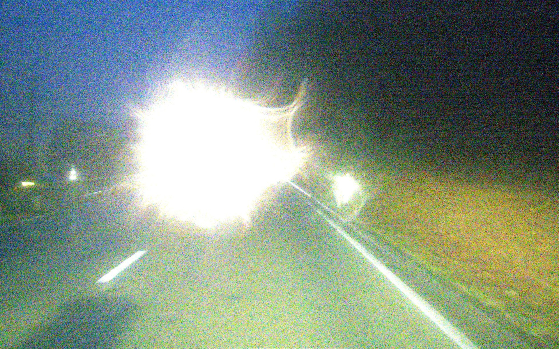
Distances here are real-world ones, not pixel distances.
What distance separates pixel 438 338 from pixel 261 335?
1533 millimetres

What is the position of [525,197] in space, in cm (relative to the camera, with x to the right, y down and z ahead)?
(407, 43, 1636)

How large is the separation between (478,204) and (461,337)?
10045 mm

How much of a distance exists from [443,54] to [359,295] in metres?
25.3

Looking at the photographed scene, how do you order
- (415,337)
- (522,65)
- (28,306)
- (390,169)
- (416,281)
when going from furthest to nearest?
(390,169), (522,65), (416,281), (28,306), (415,337)

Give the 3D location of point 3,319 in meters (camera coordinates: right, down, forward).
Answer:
(-2.56, 1.37, 9.31)

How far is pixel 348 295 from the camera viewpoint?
1126cm

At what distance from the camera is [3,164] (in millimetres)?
52662

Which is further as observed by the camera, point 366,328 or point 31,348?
point 366,328

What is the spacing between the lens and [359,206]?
27.8 meters

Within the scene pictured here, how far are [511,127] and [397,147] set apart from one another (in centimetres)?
1873

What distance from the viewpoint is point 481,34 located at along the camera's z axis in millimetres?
28442

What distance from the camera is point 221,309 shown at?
9.81m

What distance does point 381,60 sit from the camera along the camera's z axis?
4727 centimetres

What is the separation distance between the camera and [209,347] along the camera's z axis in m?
8.05

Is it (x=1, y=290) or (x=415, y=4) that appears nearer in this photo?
(x=1, y=290)

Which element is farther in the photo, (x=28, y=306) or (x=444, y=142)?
(x=444, y=142)

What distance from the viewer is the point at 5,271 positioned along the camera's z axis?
523 inches

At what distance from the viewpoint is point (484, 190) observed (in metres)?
19.2

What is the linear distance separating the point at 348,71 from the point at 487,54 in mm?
31139

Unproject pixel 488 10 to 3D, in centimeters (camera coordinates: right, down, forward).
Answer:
(590, -446, 2793)

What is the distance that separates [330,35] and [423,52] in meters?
7.77

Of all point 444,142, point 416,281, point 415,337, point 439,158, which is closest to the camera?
point 415,337
